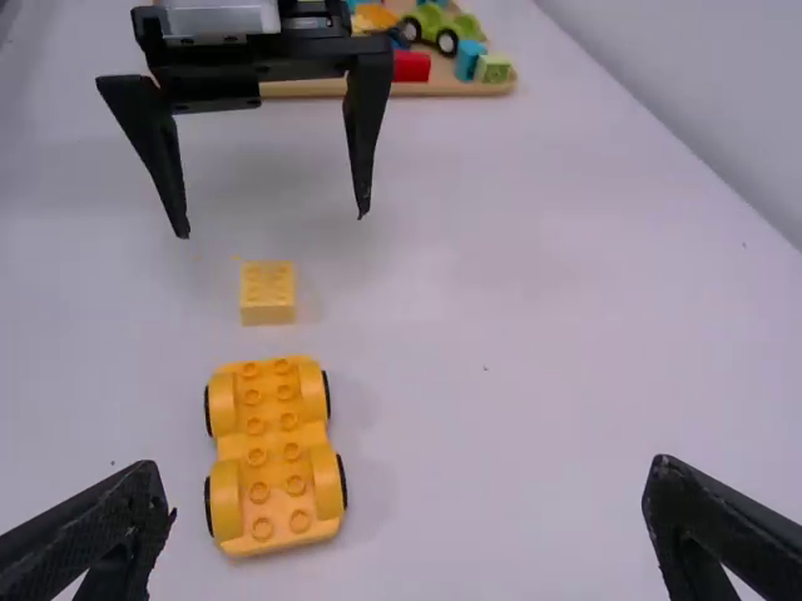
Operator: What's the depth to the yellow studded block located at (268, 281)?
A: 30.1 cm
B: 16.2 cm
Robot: A
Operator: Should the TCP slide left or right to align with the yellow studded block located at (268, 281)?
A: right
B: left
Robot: B
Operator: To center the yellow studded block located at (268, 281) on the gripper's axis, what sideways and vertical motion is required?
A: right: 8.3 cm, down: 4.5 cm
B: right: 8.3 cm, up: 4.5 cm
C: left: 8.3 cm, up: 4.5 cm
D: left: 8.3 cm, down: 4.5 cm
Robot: D
